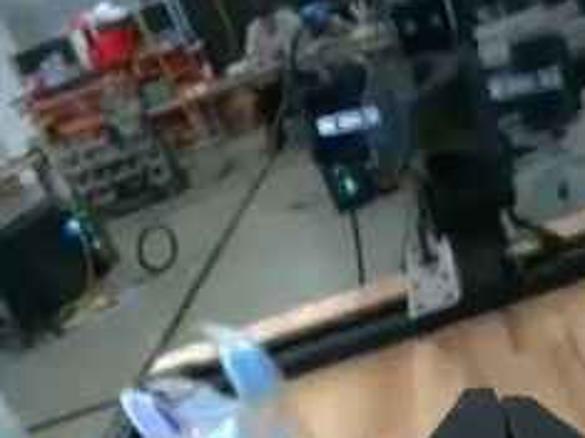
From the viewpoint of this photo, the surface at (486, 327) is 27 inches away.
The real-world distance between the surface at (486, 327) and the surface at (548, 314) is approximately 2 inches.
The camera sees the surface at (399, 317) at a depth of 29 inches.
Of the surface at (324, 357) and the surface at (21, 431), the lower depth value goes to the surface at (21, 431).
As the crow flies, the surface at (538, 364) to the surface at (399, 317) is 7 inches.
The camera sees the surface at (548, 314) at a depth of 26 inches.
